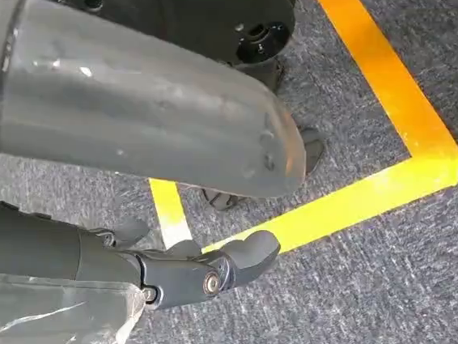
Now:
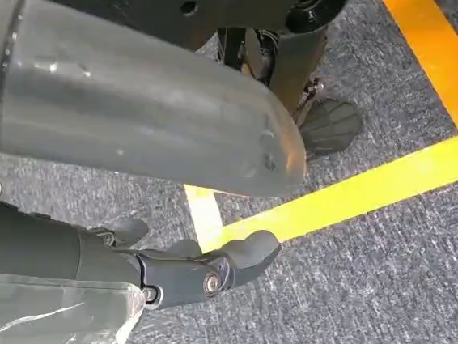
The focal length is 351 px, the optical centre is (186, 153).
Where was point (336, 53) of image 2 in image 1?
[299, 82]
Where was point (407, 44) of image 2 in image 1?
[362, 75]
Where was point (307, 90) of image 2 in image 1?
hidden
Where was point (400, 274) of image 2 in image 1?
[364, 293]
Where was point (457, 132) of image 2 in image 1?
[409, 155]
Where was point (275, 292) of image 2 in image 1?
[246, 316]
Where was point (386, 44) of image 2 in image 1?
[343, 74]
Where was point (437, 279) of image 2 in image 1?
[398, 297]
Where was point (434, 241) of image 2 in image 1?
[393, 260]
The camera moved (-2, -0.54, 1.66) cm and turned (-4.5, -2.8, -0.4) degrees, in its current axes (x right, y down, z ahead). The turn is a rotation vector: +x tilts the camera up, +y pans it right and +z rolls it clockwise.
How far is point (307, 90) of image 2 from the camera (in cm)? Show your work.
Same point in image 1: hidden, so can't triangulate
Depth ≈ 40.0 cm
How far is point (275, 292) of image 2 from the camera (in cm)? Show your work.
Same point in image 1: (246, 316)
Lens distortion: small
With the camera's turn undone = (246, 316) rotated by (4.5, 2.8, 0.4) degrees = (261, 285)
Parallax in x = 261 - 275 = -14 px
Pixels from centre = 261 - 186 = 75 px
Depth = (focal length * move right - pixels from centre * move ahead) / parallax = (351 * (-2) - 75 * 1.66) / (-14) = (-702 - 124.5) / (-14) = -826.5 / (-14) = 59.0 cm
